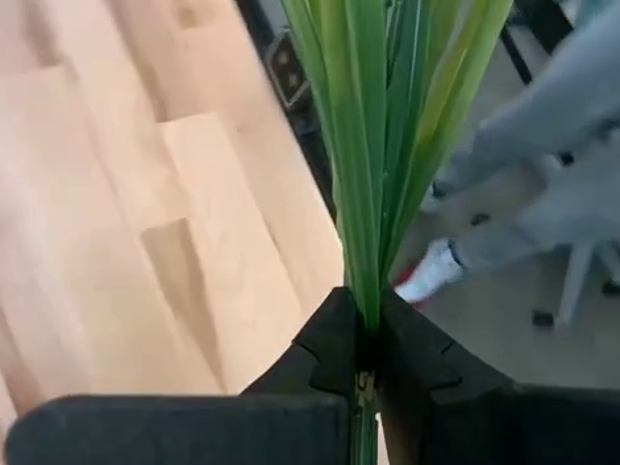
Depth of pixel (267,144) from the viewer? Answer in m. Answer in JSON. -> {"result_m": 0.331}
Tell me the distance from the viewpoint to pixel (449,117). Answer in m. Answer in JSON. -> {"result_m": 0.093}
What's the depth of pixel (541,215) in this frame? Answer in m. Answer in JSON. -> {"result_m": 0.956}
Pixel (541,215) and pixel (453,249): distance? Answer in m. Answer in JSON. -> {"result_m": 0.289}
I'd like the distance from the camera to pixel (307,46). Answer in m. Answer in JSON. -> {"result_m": 0.086}
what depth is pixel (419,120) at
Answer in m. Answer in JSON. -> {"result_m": 0.091}
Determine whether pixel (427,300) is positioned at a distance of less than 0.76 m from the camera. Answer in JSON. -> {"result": false}
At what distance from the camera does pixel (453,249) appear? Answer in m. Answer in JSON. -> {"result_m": 1.203}
